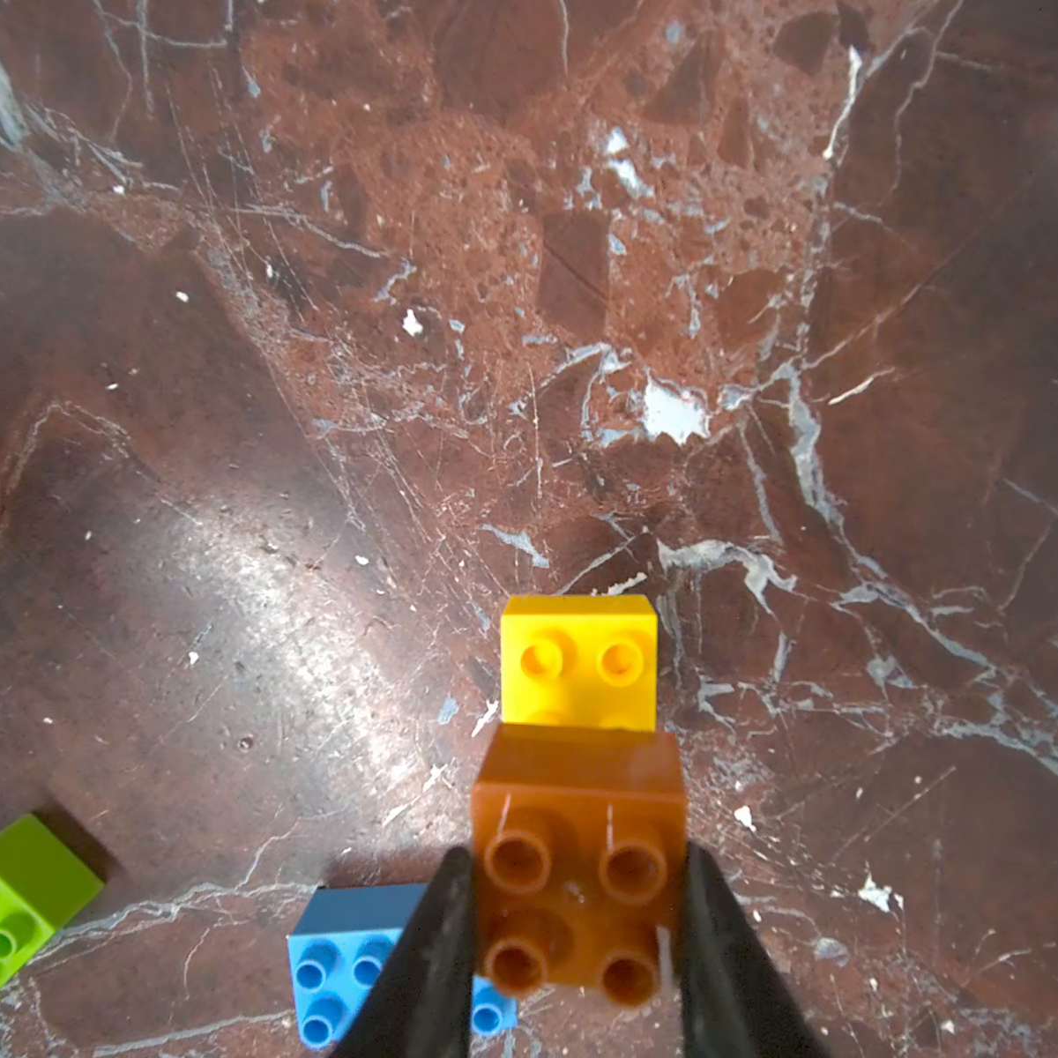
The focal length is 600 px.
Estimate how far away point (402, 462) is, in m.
0.17
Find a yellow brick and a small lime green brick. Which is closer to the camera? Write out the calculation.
Yellow brick: pixel (577, 641), depth ≈ 12.1 cm
Small lime green brick: pixel (18, 887), depth ≈ 16.9 cm
Compare the depths: 12.1 < 16.9
Closer to the camera: yellow brick
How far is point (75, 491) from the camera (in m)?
0.17
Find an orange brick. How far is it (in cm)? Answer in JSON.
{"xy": [577, 802], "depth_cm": 8.8}
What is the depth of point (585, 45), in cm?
16.1
